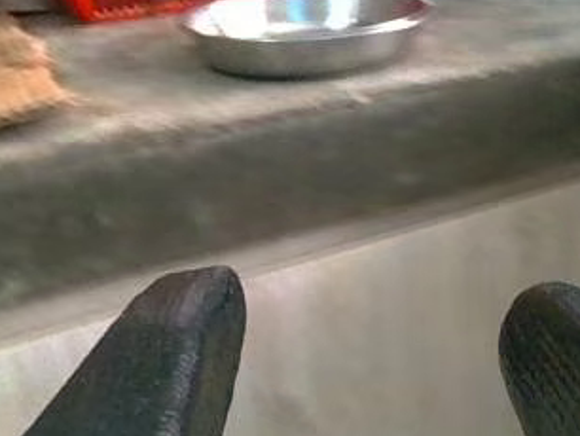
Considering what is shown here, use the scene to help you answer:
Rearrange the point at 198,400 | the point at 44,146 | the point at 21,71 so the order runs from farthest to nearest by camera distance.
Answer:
the point at 21,71 → the point at 44,146 → the point at 198,400

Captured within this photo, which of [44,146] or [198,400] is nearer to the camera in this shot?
[198,400]

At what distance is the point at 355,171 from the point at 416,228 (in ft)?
0.190

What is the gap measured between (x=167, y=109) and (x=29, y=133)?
0.073m

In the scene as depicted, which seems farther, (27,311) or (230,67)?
(230,67)

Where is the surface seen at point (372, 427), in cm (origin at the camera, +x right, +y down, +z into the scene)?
(5.4, 13.7, 50.0)

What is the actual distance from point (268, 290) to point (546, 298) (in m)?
0.344

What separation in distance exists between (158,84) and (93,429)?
16.60 inches

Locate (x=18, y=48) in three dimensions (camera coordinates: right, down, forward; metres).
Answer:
(-0.190, -0.119, 0.548)

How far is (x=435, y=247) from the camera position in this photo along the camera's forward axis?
46.4 cm

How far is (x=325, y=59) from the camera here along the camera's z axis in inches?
17.05

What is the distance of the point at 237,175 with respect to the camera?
0.396m

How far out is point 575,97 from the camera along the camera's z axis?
456 millimetres

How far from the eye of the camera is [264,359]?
0.447 metres

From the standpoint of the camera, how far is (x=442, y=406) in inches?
20.38

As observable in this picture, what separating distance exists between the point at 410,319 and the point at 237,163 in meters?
0.160

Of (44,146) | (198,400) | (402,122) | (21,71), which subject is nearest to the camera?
(198,400)

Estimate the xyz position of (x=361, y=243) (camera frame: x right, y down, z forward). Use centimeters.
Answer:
(4.1, 1.5, 44.2)

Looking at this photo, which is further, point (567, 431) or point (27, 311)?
point (27, 311)

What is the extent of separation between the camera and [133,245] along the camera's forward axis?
0.390 m

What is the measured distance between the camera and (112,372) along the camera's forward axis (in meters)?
0.071

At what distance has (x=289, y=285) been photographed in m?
0.433

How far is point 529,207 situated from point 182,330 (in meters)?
0.433
